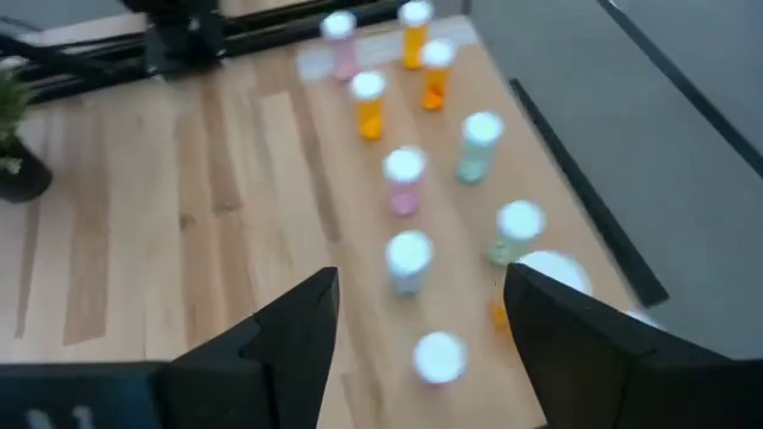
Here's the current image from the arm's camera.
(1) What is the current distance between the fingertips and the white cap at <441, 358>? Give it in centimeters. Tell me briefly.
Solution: roughly 12.4 cm
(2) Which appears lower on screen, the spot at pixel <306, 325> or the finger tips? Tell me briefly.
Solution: In the photo, the spot at pixel <306, 325> appears lower than the finger tips.
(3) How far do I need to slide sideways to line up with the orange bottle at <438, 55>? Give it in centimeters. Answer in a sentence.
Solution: It comes to 3.1 cm to the right.
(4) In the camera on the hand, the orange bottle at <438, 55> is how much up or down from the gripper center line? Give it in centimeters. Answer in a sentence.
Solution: I'd say 6.9 cm up.
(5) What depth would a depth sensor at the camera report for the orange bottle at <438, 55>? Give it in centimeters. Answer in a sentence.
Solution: It's about 32.7 cm away.
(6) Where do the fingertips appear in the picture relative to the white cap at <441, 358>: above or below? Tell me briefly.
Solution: In the picture, the fingertips are above the white cap at <441, 358>.
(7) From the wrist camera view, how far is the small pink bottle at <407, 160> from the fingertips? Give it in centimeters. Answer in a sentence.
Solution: It measures 17.8 cm.
